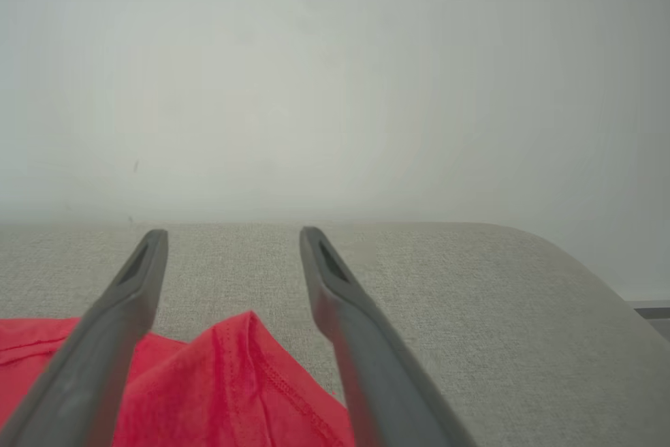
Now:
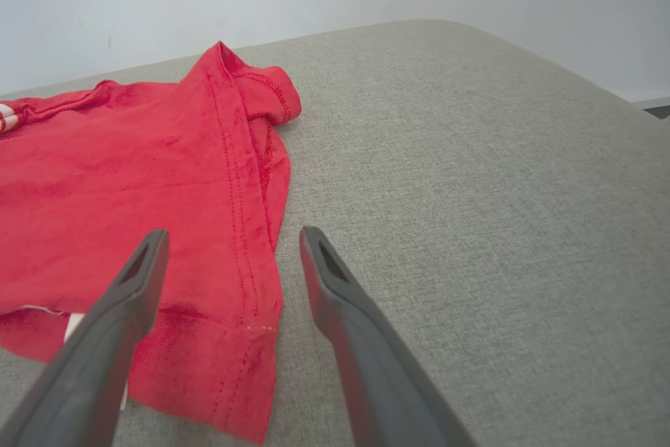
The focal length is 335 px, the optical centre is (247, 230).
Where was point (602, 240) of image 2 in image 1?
out of view
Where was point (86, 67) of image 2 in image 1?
[120, 190]
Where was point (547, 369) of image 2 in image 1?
out of view
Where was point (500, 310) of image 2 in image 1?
out of view
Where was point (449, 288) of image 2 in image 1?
out of view
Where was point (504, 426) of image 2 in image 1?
out of view
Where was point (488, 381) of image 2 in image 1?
out of view
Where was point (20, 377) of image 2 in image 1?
out of view
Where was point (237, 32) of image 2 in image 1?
[295, 179]
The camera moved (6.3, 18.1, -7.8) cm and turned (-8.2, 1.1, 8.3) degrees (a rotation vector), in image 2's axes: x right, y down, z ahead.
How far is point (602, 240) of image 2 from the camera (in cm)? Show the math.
Same point in image 1: out of view, so can't triangulate
Estimated depth ≈ 14.8 cm
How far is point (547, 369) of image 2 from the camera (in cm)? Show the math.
Same point in image 1: out of view, so can't triangulate
Estimated depth ≈ 11.7 cm
